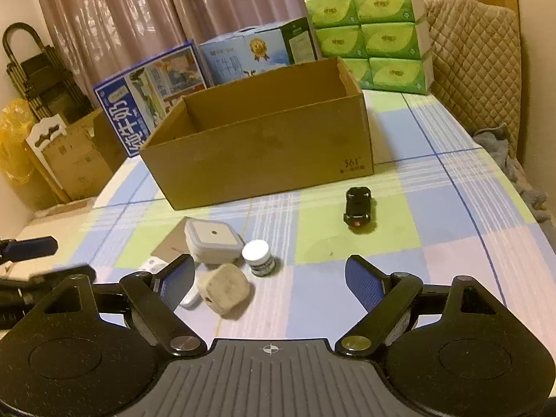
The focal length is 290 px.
[request] Would a negative result for the width of the black toy car minus the width of the cardboard box seen at column 287, row 128 indicate a calculation mistake?
[reply] No
[request] For a product photo, which of the black toy car or the cardboard box seen at column 287, row 128 would need the bigger light tent?
[reply] The cardboard box
